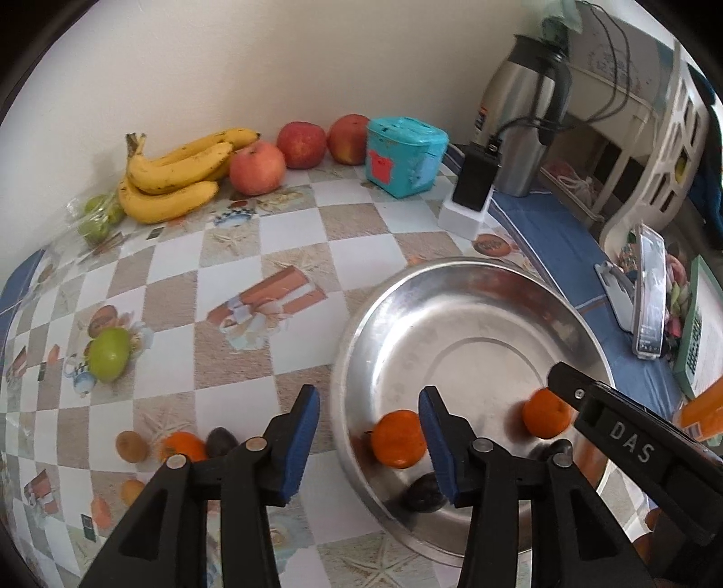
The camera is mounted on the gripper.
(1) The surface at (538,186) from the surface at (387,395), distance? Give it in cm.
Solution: Estimated: 48.3 cm.
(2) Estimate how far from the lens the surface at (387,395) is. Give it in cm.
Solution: Roughly 18.7 cm.
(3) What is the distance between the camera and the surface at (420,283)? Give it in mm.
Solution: The surface at (420,283) sits about 211 mm away.
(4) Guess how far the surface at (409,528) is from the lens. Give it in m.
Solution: The camera is 0.116 m from the surface at (409,528).
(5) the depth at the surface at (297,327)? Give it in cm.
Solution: The depth is 21.1 cm.
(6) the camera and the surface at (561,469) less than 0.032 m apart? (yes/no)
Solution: no
